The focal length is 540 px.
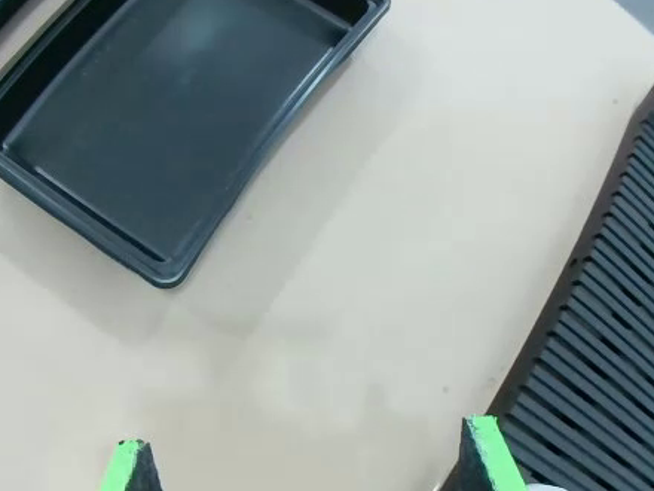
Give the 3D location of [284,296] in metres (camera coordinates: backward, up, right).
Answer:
(-0.250, -0.024, -0.020)

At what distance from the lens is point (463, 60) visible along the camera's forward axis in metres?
0.299

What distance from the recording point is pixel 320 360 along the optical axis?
0.808ft

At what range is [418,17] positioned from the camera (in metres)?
0.301

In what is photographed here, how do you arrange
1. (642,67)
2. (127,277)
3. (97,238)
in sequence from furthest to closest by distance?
(642,67) > (127,277) > (97,238)

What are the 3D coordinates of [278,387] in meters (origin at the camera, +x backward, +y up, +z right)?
(-0.240, -0.065, -0.022)

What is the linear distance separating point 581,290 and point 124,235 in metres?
0.230

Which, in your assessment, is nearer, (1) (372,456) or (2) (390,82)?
(1) (372,456)

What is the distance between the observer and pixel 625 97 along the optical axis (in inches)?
12.61

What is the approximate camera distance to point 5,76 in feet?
0.717

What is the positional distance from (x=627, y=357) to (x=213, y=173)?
9.35 inches

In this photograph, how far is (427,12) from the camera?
0.994ft

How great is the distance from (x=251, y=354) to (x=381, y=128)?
13.4cm

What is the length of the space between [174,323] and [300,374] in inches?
2.48

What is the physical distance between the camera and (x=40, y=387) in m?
0.220

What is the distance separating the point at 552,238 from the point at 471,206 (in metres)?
0.052

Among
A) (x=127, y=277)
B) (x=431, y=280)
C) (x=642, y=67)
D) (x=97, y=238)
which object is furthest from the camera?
(x=642, y=67)

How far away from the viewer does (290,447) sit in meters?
0.235

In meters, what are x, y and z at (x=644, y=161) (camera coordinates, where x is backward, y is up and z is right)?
(-0.287, 0.056, 0.192)

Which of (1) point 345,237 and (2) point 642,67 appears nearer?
(1) point 345,237

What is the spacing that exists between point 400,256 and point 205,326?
10.0cm

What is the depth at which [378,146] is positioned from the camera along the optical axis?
0.276 m

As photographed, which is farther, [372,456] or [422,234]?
[422,234]
